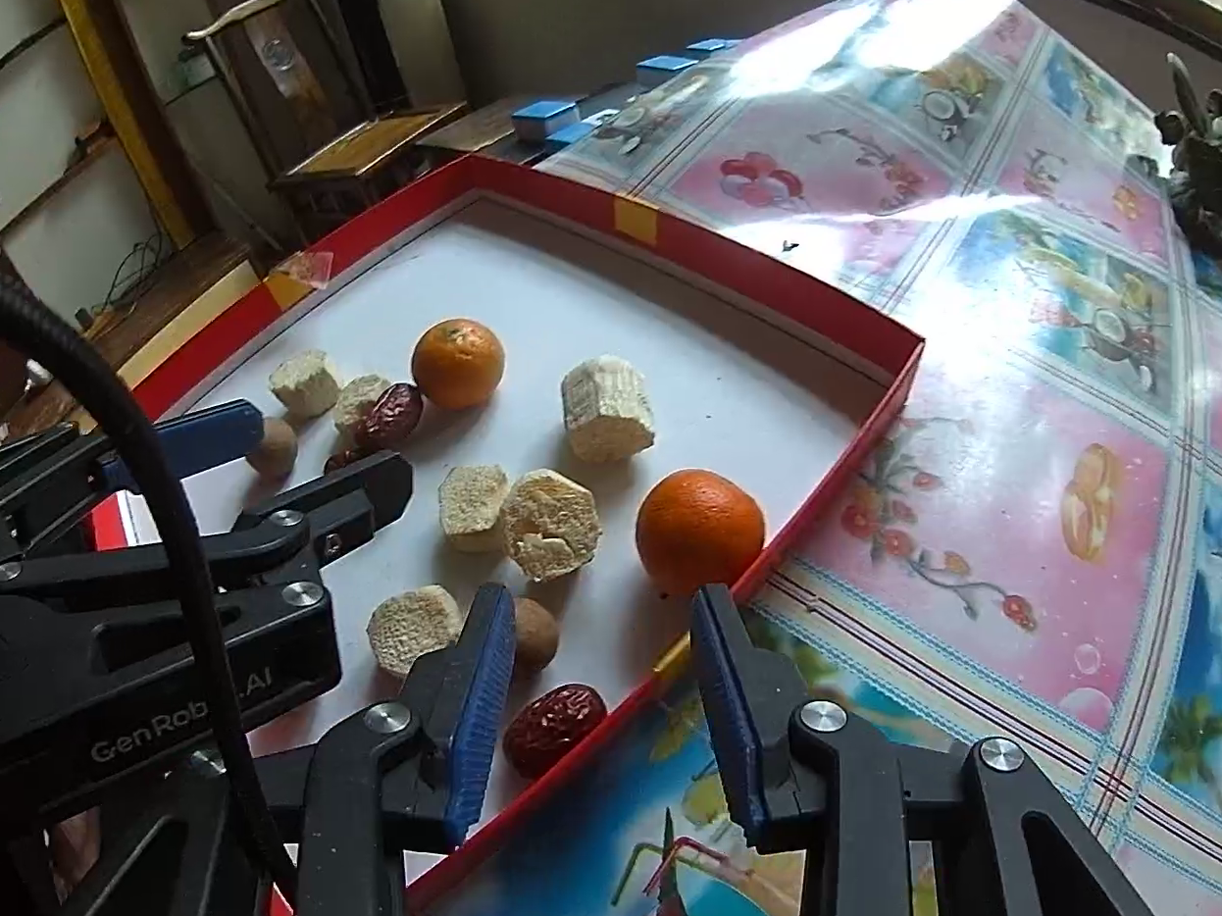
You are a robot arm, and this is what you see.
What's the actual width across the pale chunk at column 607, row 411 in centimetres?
2.6 centimetres
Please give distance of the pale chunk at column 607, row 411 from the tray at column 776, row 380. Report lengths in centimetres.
7.1 centimetres
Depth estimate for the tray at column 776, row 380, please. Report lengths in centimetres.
20.9 centimetres
